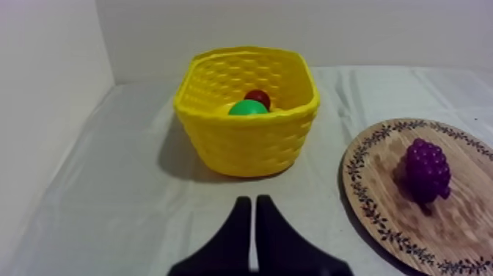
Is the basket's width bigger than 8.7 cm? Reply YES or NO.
YES
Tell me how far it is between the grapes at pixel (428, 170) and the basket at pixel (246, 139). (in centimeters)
24 cm
